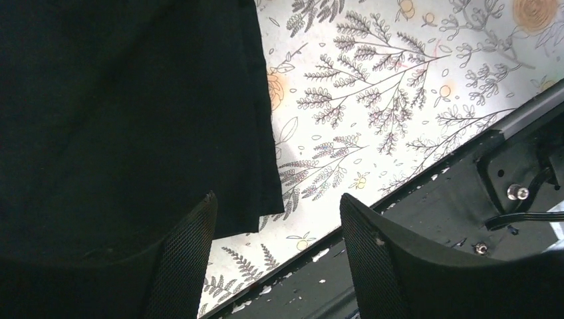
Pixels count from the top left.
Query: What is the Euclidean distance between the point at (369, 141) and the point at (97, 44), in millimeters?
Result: 186
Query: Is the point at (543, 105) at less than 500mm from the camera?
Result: Yep
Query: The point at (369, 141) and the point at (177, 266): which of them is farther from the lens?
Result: point at (369, 141)
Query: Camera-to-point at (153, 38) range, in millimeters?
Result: 170
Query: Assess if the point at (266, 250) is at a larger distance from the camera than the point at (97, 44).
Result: Yep
